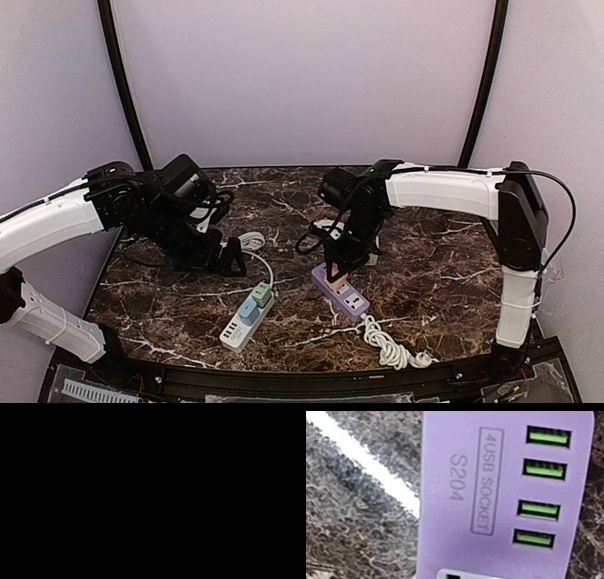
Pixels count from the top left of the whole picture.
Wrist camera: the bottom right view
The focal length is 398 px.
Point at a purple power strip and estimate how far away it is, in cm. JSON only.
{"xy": [501, 507], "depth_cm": 11.4}
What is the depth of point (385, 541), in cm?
16.7
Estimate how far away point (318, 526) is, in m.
0.176
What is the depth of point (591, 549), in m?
0.139
